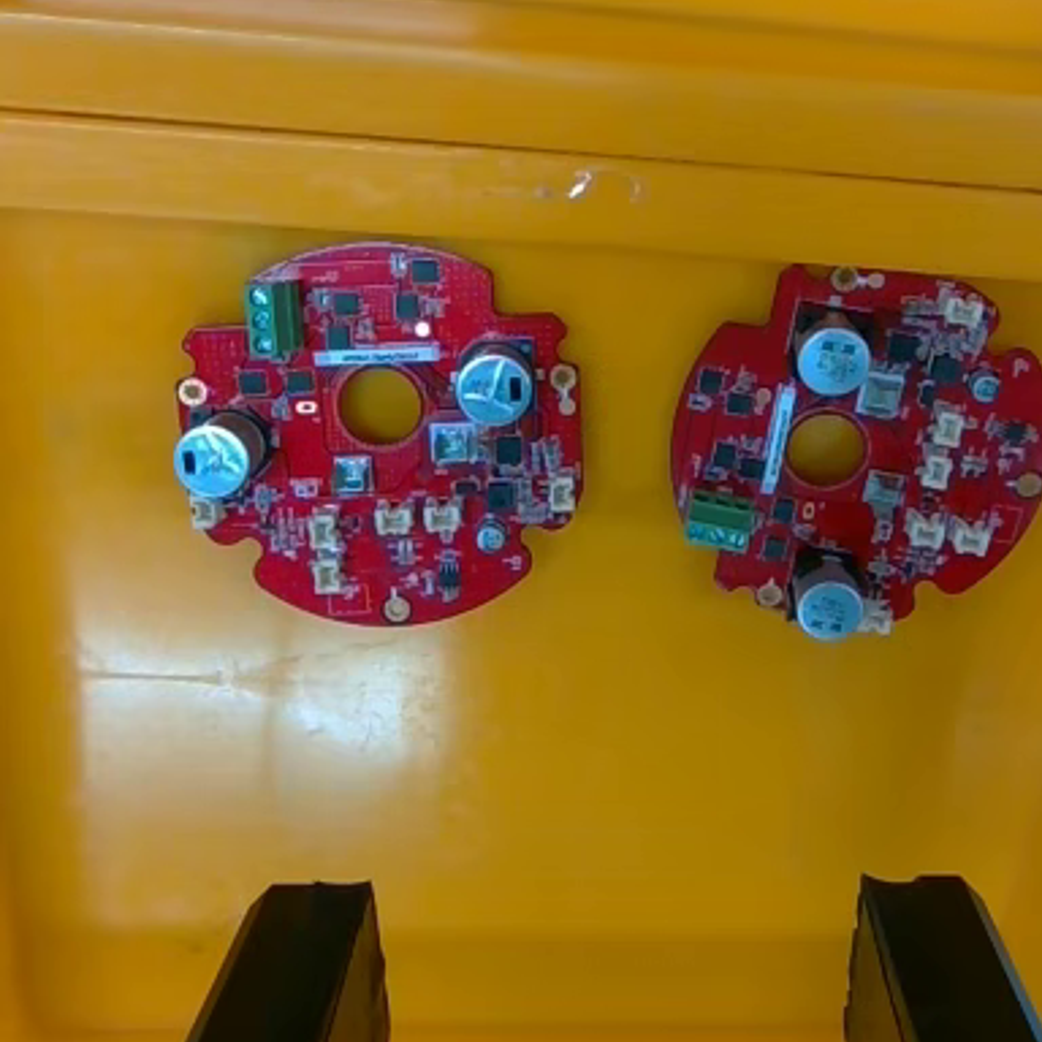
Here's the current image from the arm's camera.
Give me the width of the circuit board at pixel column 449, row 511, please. 87 mm
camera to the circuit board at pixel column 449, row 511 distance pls 253 mm
